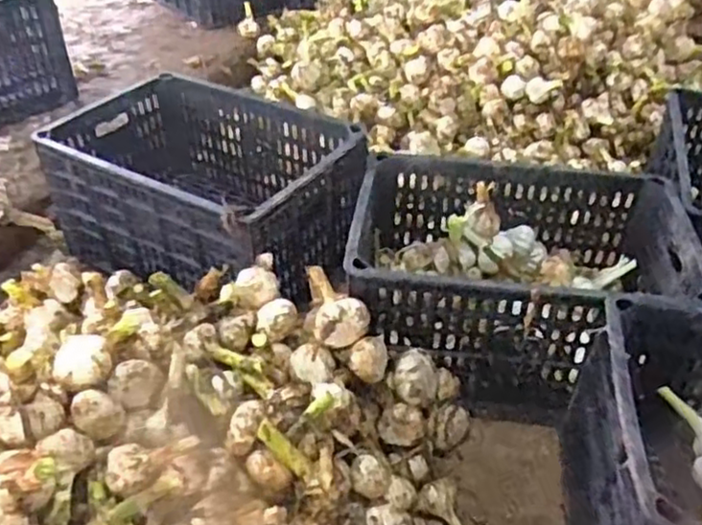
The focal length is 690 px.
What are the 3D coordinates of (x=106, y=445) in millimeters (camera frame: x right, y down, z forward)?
(-249, 186, 700)

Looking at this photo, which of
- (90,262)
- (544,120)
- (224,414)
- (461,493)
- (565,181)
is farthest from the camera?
(544,120)

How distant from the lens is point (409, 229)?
101.6 cm

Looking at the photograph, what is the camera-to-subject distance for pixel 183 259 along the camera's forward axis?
0.943m

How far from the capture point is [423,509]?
0.747 m

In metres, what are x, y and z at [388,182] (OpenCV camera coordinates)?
(0.054, -0.114, 0.975)

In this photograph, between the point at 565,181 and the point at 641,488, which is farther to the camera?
the point at 565,181

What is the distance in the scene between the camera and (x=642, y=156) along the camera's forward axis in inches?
46.99

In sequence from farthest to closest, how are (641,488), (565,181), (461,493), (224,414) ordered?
(565,181), (461,493), (224,414), (641,488)

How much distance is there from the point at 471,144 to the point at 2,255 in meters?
0.773

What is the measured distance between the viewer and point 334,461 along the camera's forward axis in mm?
724

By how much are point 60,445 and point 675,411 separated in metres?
0.654

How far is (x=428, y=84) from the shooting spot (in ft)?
4.244

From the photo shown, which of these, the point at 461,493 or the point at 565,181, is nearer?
the point at 461,493

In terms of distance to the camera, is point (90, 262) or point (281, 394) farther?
point (90, 262)

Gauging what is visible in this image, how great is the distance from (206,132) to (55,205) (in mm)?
264

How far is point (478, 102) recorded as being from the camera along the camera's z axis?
125.0 cm

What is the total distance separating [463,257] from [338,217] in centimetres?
19.1

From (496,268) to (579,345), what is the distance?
0.182 metres

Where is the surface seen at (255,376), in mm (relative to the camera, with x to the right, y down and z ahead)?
(-106, 127, 764)

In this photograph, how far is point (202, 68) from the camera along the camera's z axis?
52.72 inches

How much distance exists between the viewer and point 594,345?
2.527 ft

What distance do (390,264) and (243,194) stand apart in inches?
13.34
